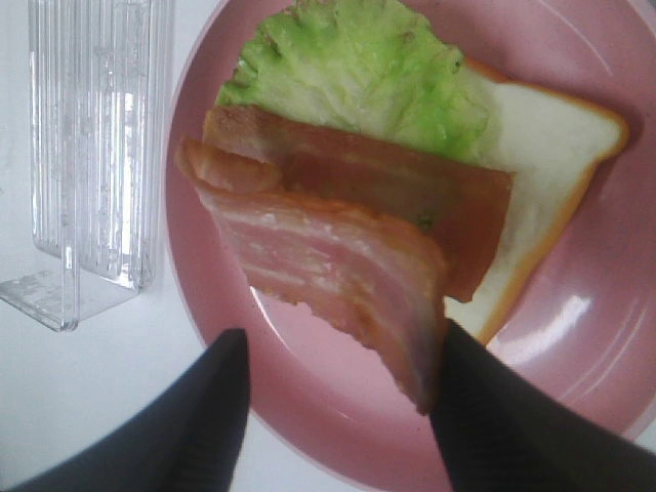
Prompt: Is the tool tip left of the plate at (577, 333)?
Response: yes

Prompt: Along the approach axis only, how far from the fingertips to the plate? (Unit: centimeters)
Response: 4.2 centimetres ahead.

